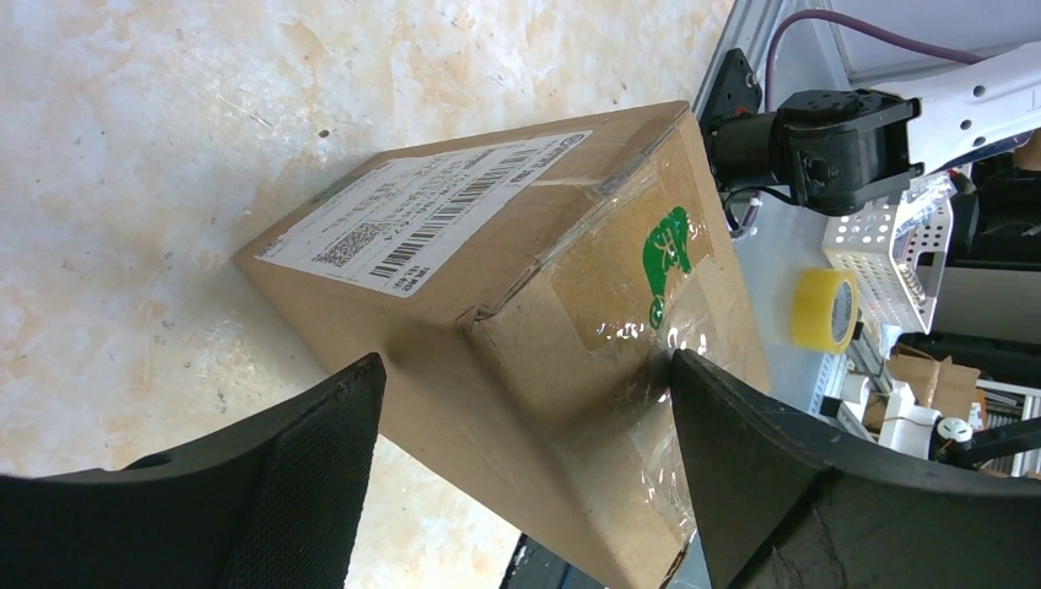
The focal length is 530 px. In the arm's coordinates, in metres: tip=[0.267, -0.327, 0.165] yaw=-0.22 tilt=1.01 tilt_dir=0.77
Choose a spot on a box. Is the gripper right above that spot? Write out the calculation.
Box: pixel (514, 258)
Spot straight below the gripper: (529, 363)
Gap right in the picture ≈ -0.024 m
Gap up in the picture ≈ 0.029 m
Picture right, in the arm's axes = (cos(yaw), sin(yaw)) = (cos(-0.22), sin(-0.22)) = (0.976, -0.218)
Picture up, in the arm's axes = (-sin(yaw), cos(yaw)) = (0.218, 0.976)
Move = gap right × picture right + gap up × picture up = -0.024 × (0.976, -0.218) + 0.029 × (0.218, 0.976) = (-0.017, 0.034) m
Goal = tip + move = (0.267, -0.327) + (-0.017, 0.034) = (0.250, -0.293) m
Distance to move = √((-0.017)² + 0.034²) = 0.038 m
Lined up (within 0.02 m)? 0.038 ≥ 0.02, so no
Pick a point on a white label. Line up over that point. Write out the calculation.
White label: pixel (388, 230)
Spot straight below the gripper: (529, 363)
Gap right in the picture ≈ -0.021 m
Gap up in the picture ≈ 0.037 m
Picture right, in the arm's axes = (cos(yaw), sin(yaw)) = (cos(-0.22), sin(-0.22)) = (0.976, -0.218)
Picture up, in the arm's axes = (-sin(yaw), cos(yaw)) = (0.218, 0.976)
Move = gap right × picture right + gap up × picture up = -0.021 × (0.976, -0.218) + 0.037 × (0.218, 0.976) = (-0.012, 0.041) m
Goal = tip + move = (0.267, -0.327) + (-0.012, 0.041) = (0.255, -0.286) m
Distance to move = √((-0.012)² + 0.041²) = 0.043 m
Lined up before the move (within 0.02 m)? 0.043 ≥ 0.02, so no
